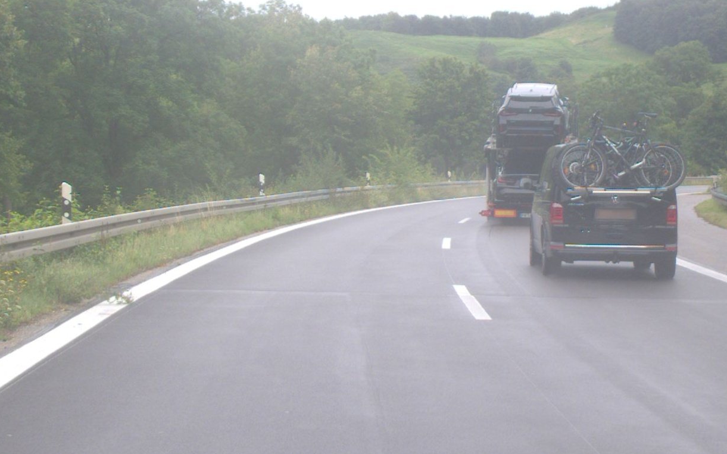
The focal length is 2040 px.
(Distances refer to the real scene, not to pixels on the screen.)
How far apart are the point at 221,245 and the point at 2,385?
22.6 m

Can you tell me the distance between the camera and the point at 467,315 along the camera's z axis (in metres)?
21.4

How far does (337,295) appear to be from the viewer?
24.4 metres

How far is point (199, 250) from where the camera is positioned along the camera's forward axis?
33202 millimetres

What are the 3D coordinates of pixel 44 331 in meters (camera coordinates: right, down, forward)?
(-2.90, 0.94, 18.51)

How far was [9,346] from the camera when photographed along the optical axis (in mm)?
16913

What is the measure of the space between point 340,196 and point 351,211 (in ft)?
4.45

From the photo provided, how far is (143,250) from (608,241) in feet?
22.0

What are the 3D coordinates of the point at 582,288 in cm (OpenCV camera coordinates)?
(289, 81, 2697)

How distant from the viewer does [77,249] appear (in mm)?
24810

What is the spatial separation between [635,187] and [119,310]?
29.2ft

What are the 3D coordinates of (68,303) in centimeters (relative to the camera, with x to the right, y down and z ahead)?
(-305, 79, 2106)

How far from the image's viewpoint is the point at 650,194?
2704cm

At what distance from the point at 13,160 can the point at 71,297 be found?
143ft

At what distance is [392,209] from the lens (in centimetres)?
7085

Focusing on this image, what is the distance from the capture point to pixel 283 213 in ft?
168

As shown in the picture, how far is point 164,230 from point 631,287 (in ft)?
30.7

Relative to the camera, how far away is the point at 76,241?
25.3 metres
